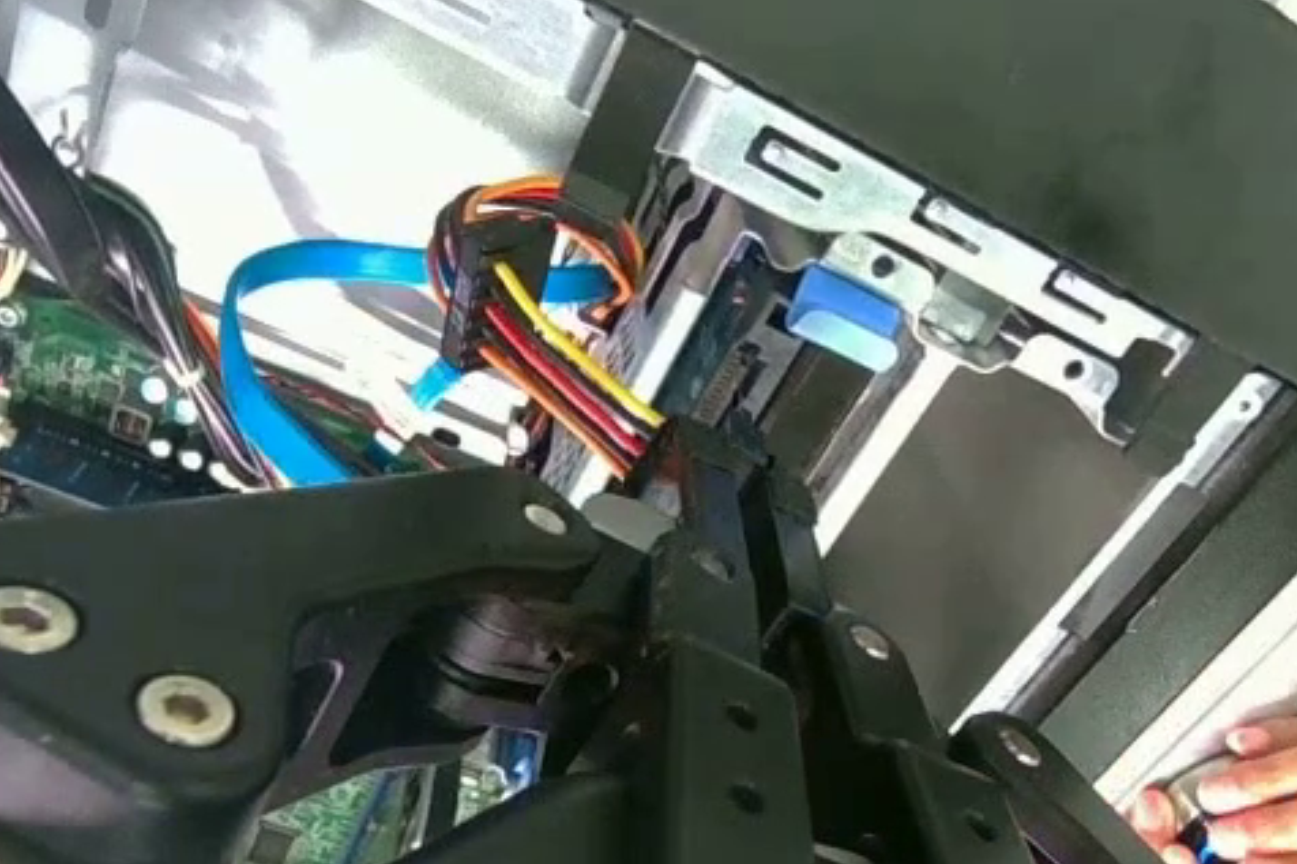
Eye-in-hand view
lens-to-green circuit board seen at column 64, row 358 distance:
31cm
